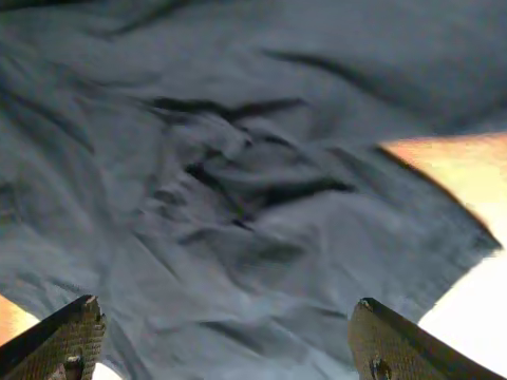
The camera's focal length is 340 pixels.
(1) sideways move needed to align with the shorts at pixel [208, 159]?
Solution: left 1.4 cm
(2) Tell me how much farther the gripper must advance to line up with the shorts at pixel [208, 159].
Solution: 16.5 cm
